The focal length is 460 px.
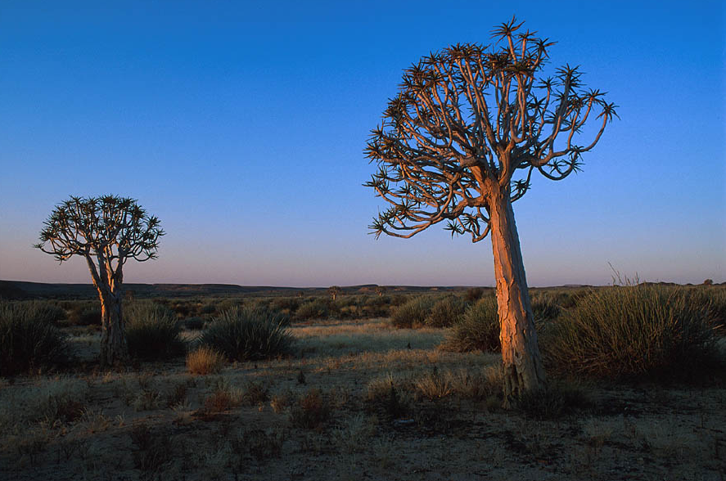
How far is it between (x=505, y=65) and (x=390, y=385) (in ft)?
17.1

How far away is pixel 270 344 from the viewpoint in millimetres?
12443

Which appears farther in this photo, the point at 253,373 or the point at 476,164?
the point at 253,373

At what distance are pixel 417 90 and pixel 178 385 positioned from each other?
6.61m

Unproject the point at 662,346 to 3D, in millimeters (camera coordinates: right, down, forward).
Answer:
(5055, 1788, 7691)

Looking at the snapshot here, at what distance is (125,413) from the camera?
21.6 feet

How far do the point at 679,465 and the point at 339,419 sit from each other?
386 centimetres

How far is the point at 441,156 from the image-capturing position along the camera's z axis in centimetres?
672

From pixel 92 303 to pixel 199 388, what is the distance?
114 feet

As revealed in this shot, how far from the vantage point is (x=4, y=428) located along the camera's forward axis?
219 inches

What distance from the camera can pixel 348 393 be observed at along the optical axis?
7788 mm

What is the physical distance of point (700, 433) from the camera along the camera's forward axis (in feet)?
17.2

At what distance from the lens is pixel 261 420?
6168 mm

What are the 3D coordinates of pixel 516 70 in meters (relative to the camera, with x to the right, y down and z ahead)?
(2.08, -2.30, 6.17)

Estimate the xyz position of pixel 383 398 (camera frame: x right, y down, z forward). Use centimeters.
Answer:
(32, 250, 719)

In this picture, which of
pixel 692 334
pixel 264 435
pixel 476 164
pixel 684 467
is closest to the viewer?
pixel 684 467

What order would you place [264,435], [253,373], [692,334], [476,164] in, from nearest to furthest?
[264,435]
[476,164]
[692,334]
[253,373]

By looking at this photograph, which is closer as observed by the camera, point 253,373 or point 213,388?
point 213,388

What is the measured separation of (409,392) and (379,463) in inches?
118

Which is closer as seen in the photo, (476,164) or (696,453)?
(696,453)

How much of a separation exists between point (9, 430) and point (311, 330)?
14256mm

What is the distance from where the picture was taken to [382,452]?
4861 millimetres

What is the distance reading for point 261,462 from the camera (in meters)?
4.67
